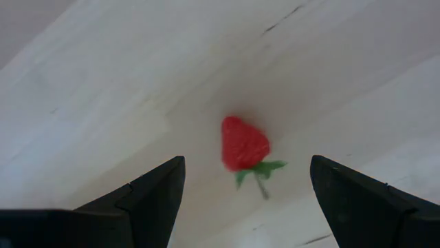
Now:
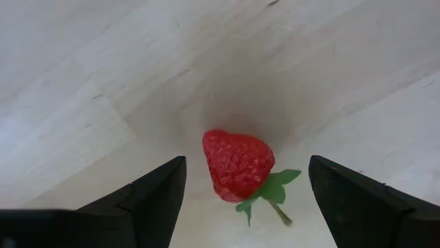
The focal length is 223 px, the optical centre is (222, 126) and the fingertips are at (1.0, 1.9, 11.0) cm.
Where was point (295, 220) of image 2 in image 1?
[273, 197]
